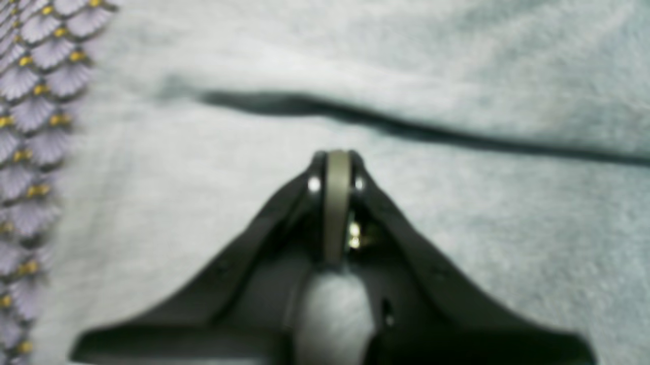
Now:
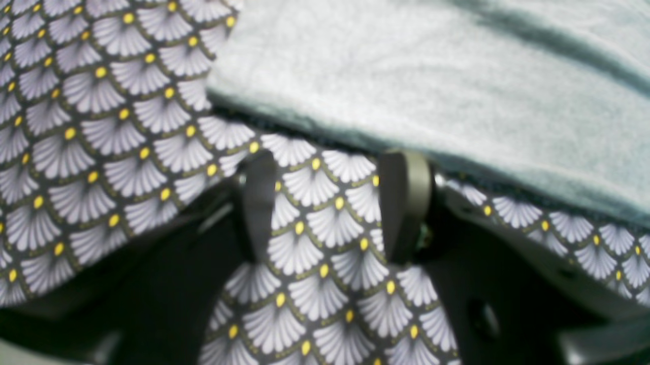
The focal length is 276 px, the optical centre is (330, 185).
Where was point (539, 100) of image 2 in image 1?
[552, 223]
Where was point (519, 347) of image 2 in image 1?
on the gripper
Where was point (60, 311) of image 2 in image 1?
on the gripper
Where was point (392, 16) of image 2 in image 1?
[274, 150]
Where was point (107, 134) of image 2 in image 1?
out of view
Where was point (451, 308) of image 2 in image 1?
on the gripper
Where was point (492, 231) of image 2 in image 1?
on the gripper
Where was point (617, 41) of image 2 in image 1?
out of view
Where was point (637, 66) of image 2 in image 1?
out of view
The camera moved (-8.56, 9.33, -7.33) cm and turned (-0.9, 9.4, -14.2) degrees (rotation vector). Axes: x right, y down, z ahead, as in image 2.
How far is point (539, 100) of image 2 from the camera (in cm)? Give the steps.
Same point in image 1: (552, 223)
Lens distortion: small
Without the rotation = (552, 223) rotated by (0.9, -9.4, 14.2) degrees = (472, 257)
Shift in y = 257 − 100 = 157 px
Pixels from centre = 257 − 185 = 72 px
Depth = (focal length × move down − pixels from centre × move ahead) / shift = (276 × 9.33 − 72 × (-7.33)) / 157 = (2575.08 − (-527.76)) / 157 = 3102.84 / 157 = 19.8 cm
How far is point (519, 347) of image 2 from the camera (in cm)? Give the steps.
Same point in image 1: it moves with the camera, so can't triangulate
Estimated depth ≈ 5.7 cm
